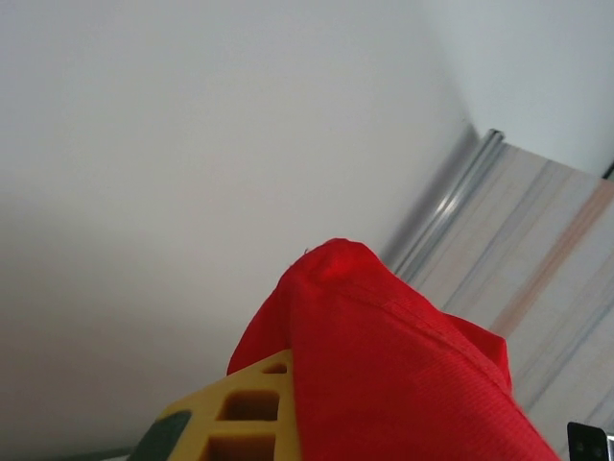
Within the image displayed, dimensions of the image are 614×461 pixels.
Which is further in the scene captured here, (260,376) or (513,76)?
(513,76)

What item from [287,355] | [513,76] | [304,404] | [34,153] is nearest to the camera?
[304,404]

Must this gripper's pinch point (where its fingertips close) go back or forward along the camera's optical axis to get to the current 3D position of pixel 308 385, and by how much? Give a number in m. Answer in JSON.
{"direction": "back", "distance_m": 0.024}

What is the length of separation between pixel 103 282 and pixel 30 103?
10.18 inches

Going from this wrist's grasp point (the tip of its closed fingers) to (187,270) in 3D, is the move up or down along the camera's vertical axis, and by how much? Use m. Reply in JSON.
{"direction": "down", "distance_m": 0.036}

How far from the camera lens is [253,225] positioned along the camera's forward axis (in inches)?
26.02

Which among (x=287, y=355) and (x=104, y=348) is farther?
(x=104, y=348)

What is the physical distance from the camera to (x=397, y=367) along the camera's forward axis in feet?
0.220

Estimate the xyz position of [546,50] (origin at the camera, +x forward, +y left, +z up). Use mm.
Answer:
(966, -635, 463)

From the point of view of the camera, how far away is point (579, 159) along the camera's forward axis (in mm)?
1545

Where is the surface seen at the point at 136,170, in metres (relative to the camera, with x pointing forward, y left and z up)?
(0.494, 0.221, 0.076)

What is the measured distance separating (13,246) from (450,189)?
866 mm

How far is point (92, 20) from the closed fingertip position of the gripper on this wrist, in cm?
45.1

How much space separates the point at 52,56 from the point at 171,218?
9.73 inches

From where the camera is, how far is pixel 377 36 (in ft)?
2.032

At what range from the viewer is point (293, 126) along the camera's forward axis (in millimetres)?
609

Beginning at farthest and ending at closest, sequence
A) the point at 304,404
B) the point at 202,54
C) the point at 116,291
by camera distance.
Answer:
the point at 116,291 > the point at 202,54 > the point at 304,404

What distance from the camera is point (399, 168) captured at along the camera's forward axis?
0.838m

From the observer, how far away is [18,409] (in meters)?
0.559

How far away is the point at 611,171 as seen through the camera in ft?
6.162

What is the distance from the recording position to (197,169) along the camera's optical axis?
545mm

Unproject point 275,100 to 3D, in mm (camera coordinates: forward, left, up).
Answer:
(567, 41, 193)

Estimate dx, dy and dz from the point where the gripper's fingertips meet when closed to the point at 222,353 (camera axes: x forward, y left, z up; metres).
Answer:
(0.681, 0.169, -0.227)

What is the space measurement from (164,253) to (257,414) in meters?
0.547

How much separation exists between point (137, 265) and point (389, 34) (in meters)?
0.558

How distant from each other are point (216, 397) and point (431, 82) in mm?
811

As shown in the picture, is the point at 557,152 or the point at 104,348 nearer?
the point at 104,348
